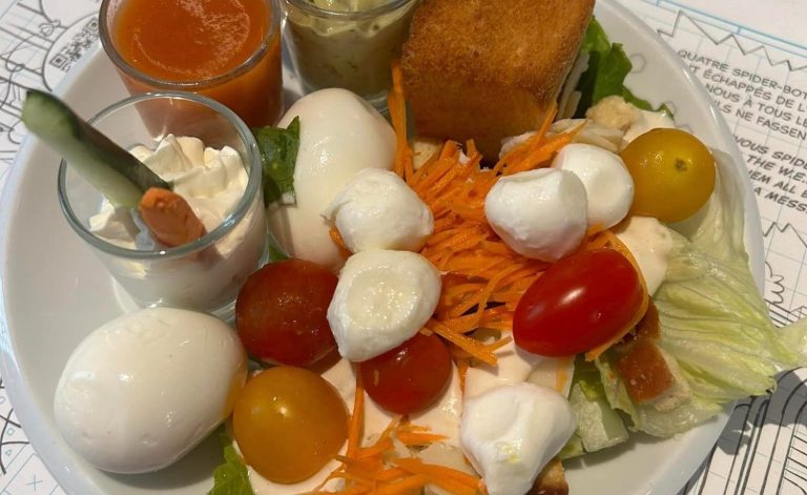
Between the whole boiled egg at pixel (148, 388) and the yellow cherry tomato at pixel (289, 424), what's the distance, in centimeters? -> Roughly 3.8cm.
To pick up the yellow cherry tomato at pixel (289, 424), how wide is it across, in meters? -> Roughly 0.031m.
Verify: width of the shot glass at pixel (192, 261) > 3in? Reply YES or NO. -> NO.
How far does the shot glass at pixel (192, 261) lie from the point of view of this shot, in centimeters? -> Roughly 29.4cm.
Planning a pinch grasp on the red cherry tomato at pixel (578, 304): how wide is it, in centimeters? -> Roughly 2.5cm.
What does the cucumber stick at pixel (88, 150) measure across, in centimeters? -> Roughly 1.1cm.
